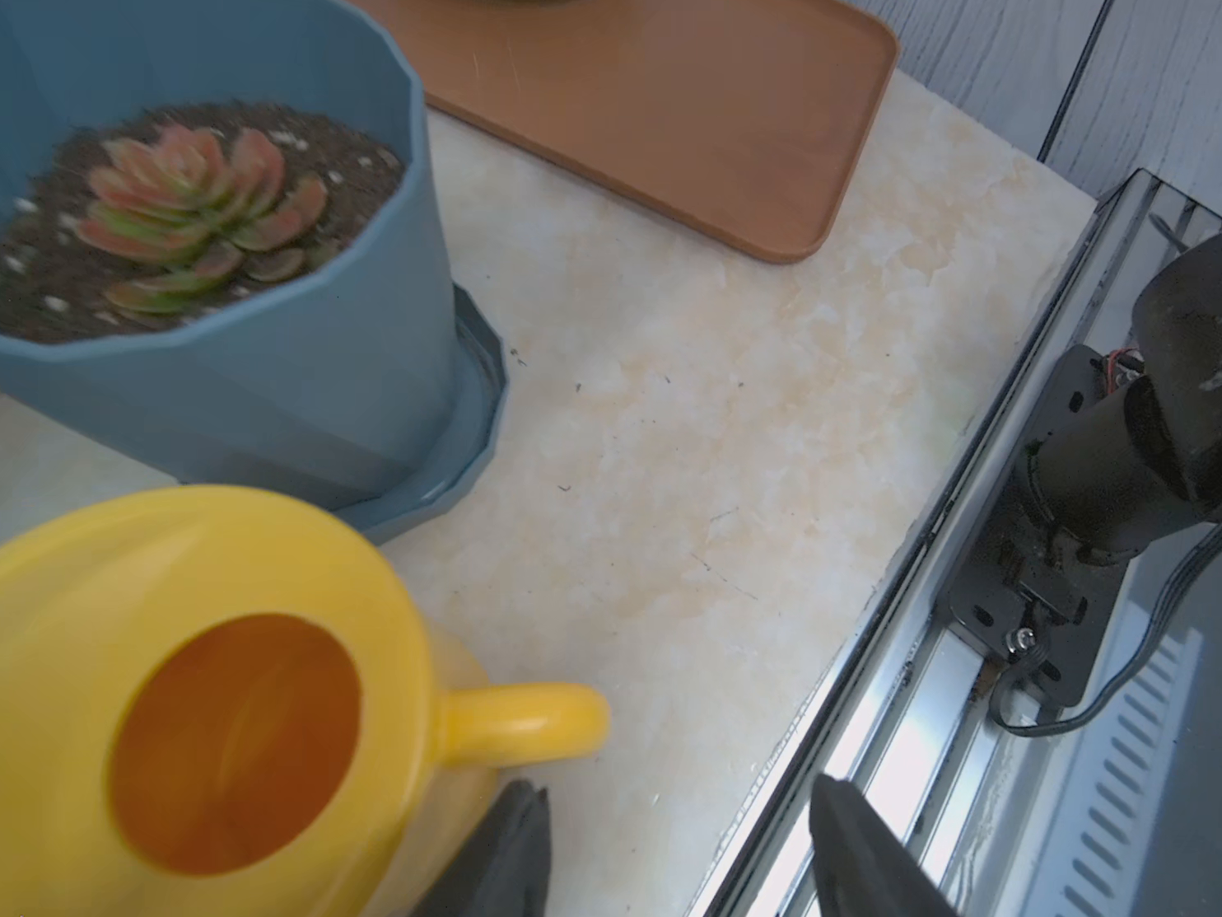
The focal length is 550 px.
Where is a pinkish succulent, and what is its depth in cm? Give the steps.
Pixel: (186, 207)
Opposite edges: (174, 123), (222, 282)
Span in the image = √((222 − 174)² + (282 − 123)²) = 166 px
Physical span ≈ 4.8 cm
Distance from the camera = focal length × physical span ÷ span in the image = 550 × 4.8 ÷ 166 = 15.9 cm
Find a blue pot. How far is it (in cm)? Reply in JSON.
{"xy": [296, 395], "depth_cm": 14.6}
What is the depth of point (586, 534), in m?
0.245
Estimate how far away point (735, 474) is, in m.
0.271
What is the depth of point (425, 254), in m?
0.157
